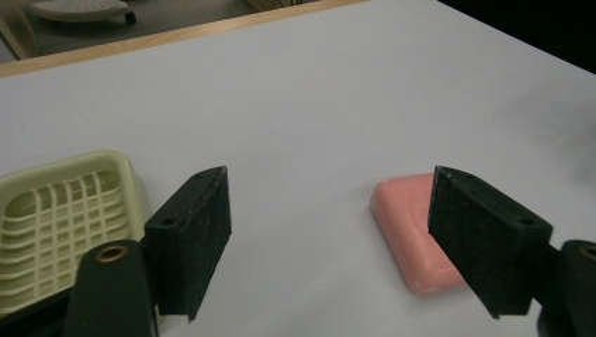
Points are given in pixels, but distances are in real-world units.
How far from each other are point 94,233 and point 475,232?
20.4 cm

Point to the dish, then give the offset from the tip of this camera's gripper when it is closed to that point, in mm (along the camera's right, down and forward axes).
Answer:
(56, 226), offset (-160, 29, 75)

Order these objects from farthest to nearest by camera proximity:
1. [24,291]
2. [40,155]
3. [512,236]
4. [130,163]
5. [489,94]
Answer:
[489,94] > [40,155] > [130,163] > [24,291] > [512,236]

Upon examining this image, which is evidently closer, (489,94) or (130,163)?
(130,163)

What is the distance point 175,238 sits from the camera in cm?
6.6

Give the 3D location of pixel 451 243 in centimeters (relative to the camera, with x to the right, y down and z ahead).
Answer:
(4.5, 2.2, 8.9)

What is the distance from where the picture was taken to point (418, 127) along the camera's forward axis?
0.978ft

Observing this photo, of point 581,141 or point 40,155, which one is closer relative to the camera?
point 40,155

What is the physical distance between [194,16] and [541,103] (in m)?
1.87

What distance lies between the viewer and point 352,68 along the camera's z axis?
0.36 metres

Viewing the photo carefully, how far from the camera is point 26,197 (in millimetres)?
196

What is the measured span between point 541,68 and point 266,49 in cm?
35.6

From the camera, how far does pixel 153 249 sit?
6.7 cm

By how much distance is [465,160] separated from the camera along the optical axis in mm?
272

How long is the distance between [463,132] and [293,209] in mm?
191

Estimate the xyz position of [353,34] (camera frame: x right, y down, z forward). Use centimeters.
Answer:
(7.6, -18.4, 41.6)

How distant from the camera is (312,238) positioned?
0.700 ft

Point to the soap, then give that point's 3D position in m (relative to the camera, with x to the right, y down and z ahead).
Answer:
[413, 232], at (0.072, 0.040, 0.189)

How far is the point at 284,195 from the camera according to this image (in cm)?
23.5
